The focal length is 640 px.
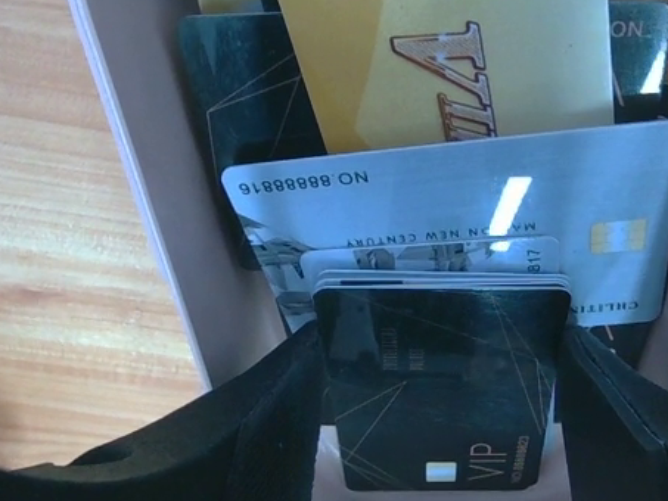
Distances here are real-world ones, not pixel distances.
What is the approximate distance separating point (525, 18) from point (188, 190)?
0.222 feet

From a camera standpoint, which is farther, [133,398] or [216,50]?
[133,398]

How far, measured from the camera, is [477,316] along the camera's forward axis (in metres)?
0.134

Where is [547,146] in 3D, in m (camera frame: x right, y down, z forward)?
(0.039, -0.019, 0.111)

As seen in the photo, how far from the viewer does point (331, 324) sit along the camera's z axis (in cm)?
14.0

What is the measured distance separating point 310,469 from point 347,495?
0.245 feet

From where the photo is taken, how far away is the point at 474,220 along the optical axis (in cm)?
12.3

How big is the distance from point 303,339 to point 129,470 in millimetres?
67

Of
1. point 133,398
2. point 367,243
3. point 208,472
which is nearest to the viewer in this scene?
point 208,472

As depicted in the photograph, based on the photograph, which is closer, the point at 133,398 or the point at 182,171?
the point at 182,171

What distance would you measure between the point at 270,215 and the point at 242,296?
23 millimetres

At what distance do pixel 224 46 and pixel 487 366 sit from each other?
87mm

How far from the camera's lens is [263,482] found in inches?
3.51

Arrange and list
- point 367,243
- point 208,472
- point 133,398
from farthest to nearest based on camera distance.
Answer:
point 133,398 > point 367,243 > point 208,472

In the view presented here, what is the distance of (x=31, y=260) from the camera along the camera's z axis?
179mm

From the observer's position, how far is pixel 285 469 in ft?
0.328

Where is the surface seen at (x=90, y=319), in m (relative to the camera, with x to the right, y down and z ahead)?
(-0.064, 0.019, 0.186)

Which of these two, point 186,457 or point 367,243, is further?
point 367,243

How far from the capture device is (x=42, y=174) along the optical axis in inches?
6.53

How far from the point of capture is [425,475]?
0.581ft

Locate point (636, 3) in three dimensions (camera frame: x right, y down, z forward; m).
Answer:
(0.050, -0.042, 0.099)

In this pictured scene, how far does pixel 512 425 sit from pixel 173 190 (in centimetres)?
9.9

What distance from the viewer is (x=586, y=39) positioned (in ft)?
0.336
